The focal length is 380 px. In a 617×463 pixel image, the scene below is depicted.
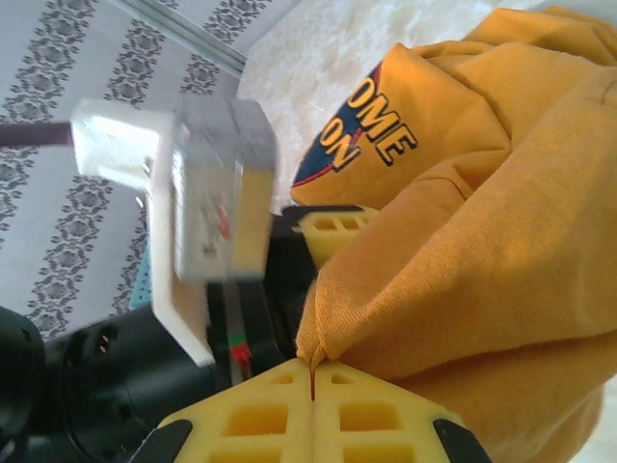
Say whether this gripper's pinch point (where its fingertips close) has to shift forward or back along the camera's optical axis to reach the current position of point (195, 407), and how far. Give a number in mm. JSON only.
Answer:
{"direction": "back", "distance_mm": 25}

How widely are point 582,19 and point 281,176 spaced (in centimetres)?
39.4

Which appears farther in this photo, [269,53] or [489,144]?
[269,53]

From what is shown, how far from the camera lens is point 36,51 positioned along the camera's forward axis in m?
0.69

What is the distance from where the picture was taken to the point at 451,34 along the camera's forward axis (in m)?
0.37

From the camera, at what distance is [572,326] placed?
0.384 ft

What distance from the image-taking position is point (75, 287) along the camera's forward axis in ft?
2.31

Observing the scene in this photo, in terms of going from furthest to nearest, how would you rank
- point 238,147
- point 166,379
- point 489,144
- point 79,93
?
point 79,93 → point 489,144 → point 166,379 → point 238,147

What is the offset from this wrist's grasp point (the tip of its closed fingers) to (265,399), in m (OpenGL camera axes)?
(-0.009, 0.004, 0.022)

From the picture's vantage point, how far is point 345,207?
7.11 inches

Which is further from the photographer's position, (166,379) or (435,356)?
(166,379)

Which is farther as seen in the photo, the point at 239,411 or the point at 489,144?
the point at 489,144

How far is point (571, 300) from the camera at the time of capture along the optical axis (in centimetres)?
11.3

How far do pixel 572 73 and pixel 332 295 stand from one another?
0.17 m

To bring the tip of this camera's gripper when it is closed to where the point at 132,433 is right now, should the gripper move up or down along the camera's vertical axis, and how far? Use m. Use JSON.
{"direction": "down", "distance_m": 0.034}

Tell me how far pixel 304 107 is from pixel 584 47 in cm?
39.9

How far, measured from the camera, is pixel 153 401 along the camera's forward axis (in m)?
0.13

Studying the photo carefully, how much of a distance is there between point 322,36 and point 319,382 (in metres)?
0.62

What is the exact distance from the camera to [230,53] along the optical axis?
2.920ft

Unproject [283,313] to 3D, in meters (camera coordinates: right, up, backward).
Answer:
(-0.009, -0.027, -0.132)

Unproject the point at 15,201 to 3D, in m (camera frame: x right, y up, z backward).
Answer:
(-0.512, 0.060, -0.656)

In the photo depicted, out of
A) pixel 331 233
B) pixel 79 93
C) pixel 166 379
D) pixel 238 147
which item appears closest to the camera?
pixel 238 147

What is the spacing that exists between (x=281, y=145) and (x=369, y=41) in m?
0.19

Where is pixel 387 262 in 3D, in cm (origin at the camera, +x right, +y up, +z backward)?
(2.2, -0.8, -10.8)

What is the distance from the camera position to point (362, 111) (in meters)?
0.26

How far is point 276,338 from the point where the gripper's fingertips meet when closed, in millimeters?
27

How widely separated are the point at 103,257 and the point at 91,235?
1.83 inches
